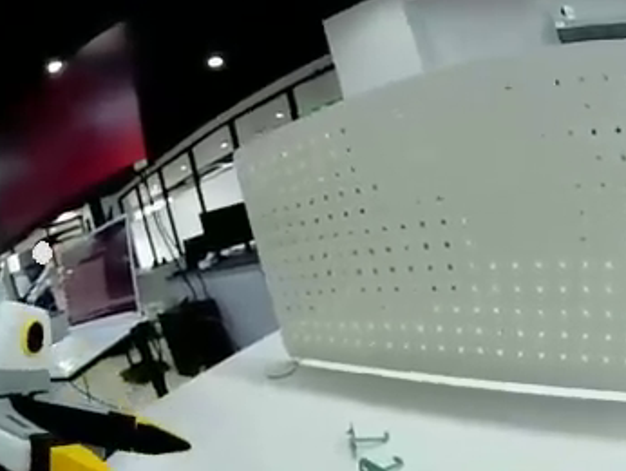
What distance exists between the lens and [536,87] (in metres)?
0.307

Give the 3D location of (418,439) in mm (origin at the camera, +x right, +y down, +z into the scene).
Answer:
(110, 206, 342)

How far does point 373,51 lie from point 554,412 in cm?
280.3

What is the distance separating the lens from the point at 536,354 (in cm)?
35.4

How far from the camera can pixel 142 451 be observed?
9.09 inches

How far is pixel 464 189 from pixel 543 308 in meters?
0.151

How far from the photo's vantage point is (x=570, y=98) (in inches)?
11.28

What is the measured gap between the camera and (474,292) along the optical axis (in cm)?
39.5

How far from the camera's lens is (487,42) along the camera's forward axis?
2.313 meters

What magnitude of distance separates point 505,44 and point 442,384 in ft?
8.777

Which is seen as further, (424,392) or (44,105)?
(44,105)

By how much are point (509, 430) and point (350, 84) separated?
285.0cm

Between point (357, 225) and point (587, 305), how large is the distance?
0.288m

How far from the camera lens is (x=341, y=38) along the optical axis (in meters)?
2.766

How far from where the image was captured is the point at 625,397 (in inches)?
11.20

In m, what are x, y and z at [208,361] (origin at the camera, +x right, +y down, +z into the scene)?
(-0.774, 0.895, 2.621)

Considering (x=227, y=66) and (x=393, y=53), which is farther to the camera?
(x=227, y=66)

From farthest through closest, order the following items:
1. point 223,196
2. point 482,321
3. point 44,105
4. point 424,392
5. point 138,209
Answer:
point 138,209 → point 223,196 → point 44,105 → point 424,392 → point 482,321

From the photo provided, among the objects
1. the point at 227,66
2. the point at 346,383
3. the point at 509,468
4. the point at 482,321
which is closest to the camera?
the point at 509,468

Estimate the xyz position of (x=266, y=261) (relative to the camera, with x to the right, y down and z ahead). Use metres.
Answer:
(-0.074, 0.041, 0.613)

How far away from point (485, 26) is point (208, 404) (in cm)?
289.6

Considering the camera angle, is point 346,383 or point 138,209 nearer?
point 346,383

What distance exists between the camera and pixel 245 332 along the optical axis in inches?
99.14
